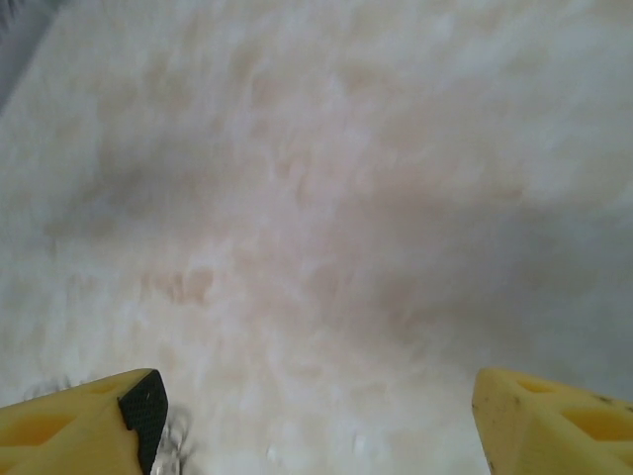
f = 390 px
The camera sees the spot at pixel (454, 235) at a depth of 8.4 in.
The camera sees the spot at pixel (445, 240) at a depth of 8.4 in.
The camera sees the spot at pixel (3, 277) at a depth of 16.2 in.
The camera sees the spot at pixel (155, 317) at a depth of 11.4 in.
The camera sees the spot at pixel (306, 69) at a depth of 12.6 in.
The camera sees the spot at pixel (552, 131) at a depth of 8.3 in.
